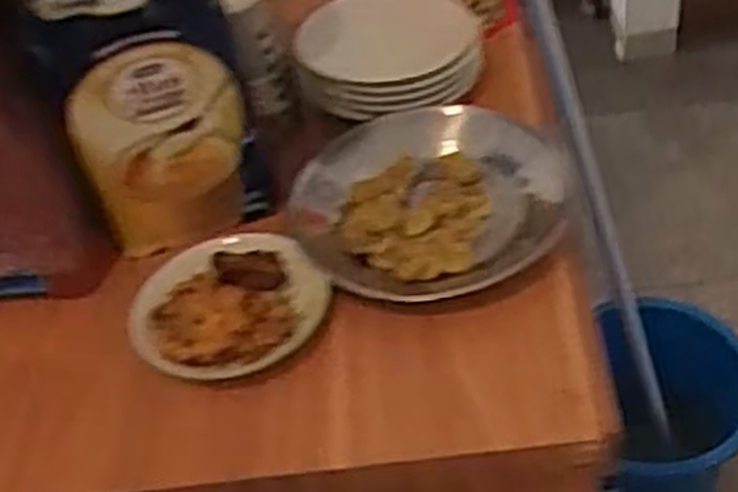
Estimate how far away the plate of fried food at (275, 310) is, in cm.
69.7
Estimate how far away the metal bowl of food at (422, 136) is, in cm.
76.3
